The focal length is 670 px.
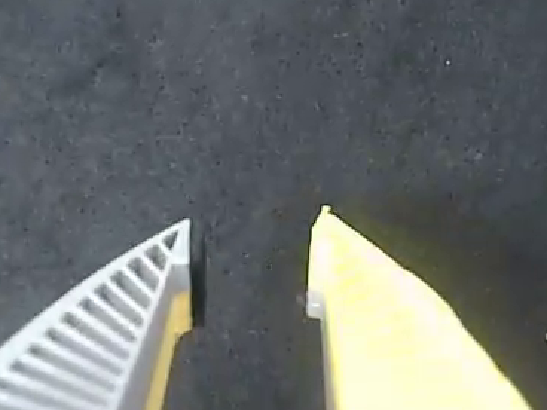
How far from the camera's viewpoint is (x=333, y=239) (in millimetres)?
126

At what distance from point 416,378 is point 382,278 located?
2.4cm

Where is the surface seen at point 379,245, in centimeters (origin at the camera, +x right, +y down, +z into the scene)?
(2.4, 0.9, 15.9)

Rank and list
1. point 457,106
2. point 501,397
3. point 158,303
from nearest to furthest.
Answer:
point 501,397, point 158,303, point 457,106

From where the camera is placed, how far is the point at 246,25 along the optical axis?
0.522 feet

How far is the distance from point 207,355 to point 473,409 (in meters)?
0.086

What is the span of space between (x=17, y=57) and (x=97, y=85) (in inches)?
0.87

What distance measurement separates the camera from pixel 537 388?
0.158m

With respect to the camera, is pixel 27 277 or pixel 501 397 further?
pixel 27 277

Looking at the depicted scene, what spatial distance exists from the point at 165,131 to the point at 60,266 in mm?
41

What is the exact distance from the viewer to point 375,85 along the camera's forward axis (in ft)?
0.518

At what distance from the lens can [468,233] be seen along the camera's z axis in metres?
0.158

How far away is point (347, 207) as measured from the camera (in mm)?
159

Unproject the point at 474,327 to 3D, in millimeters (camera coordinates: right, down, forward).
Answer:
(45, 27, 159)

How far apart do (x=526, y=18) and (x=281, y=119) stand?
0.199 feet

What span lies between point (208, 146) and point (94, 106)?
0.099 feet

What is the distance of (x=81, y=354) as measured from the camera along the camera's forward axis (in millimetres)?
95

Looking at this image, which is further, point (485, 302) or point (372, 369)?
point (485, 302)

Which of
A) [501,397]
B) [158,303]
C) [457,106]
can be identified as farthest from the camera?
[457,106]

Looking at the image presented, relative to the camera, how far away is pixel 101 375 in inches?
3.61

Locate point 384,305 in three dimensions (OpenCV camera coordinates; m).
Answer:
(0.017, 0.015, 0.106)

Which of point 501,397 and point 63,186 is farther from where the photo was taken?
point 63,186

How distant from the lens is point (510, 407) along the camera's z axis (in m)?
0.086
